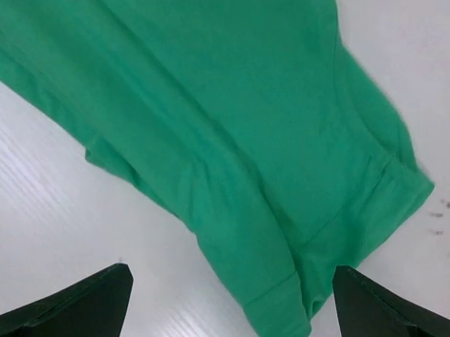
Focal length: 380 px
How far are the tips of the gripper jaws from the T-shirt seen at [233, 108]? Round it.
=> Approximately 14 centimetres
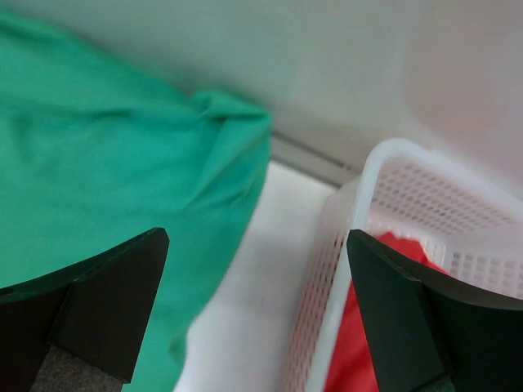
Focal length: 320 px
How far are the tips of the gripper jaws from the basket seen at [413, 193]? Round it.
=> Approximately 23 centimetres
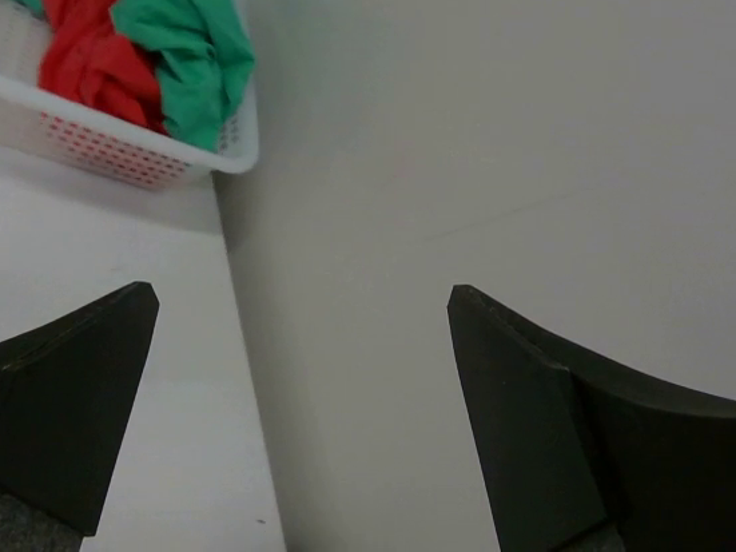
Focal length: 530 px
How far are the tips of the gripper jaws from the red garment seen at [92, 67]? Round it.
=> Approximately 33 centimetres
